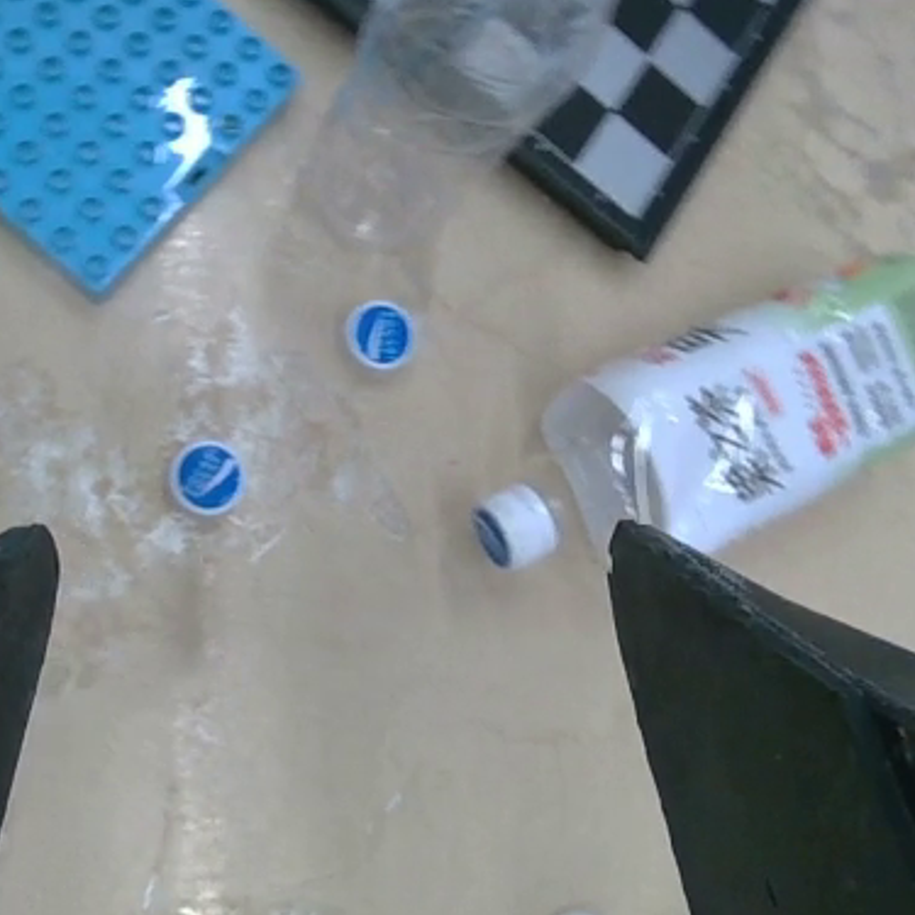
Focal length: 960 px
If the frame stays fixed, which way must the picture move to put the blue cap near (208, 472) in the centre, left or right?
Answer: Right.
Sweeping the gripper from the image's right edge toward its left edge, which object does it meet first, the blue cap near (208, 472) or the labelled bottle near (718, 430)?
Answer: The labelled bottle.
